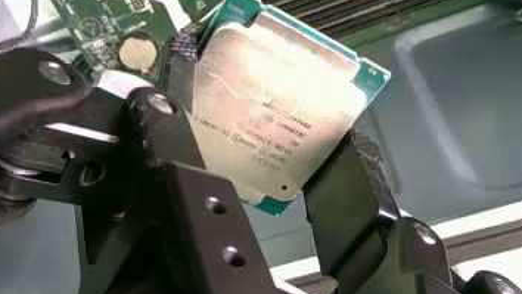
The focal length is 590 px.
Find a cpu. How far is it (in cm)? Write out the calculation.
Location: (273, 121)
Edges: (194, 38), (332, 149)
Size in pixels = √((332 − 194)² + (149 − 38)²) = 177 px
True size ≈ 4.7 cm
Depth = focal length × true size ÷ size in pixels = 590 × 4.7 ÷ 177 = 15.7 cm
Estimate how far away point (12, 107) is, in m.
0.094
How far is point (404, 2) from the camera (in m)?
0.294
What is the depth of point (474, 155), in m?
0.220
